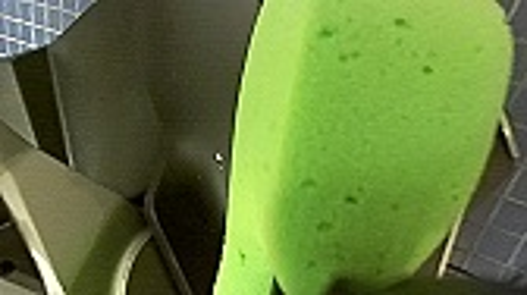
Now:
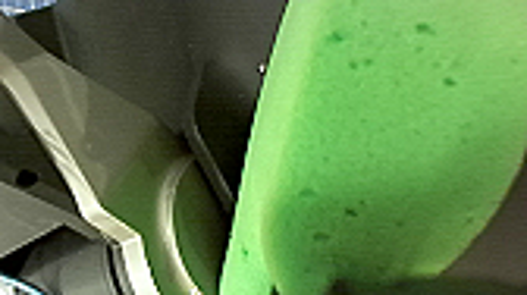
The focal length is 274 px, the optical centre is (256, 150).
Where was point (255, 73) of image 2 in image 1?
[211, 161]
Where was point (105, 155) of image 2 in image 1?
[72, 242]
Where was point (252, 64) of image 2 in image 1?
[210, 150]
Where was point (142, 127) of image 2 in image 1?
[108, 208]
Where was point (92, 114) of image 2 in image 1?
[65, 202]
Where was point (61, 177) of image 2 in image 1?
[33, 263]
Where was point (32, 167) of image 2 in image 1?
[10, 257]
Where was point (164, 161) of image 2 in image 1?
[124, 239]
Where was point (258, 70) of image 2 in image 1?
[214, 158]
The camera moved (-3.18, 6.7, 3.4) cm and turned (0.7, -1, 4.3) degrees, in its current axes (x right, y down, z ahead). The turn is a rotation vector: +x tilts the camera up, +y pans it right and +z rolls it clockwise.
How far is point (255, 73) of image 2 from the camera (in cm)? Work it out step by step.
Match in image 1: (211, 161)
Lens distortion: small
With the camera's turn undone = (211, 161) rotated by (-0.7, 1, -4.3) degrees = (217, 167)
Disparity in y = 167 − 73 = 94 px
Pixels from centre = 167 − 150 = 17 px
Depth = (focal length × move down − pixels from centre × move ahead) / disparity = (274 × 6.7 − 17 × 3.4) / 94 = (1835.8 − 57.8) / 94 = 1778 / 94 = 18.9 cm
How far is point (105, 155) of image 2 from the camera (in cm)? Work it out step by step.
Match in image 1: (72, 242)
Lens distortion: small
With the camera's turn undone = (72, 242) rotated by (-0.7, 1, -4.3) degrees = (86, 258)
Disparity in y = 258 − 155 = 103 px
Pixels from centre = 258 − 150 = 108 px
Depth = (focal length × move down − pixels from centre × move ahead) / disparity = (274 × 6.7 − 108 × 3.4) / 103 = (1835.8 − 367.2) / 103 = 1468.6 / 103 = 14.3 cm
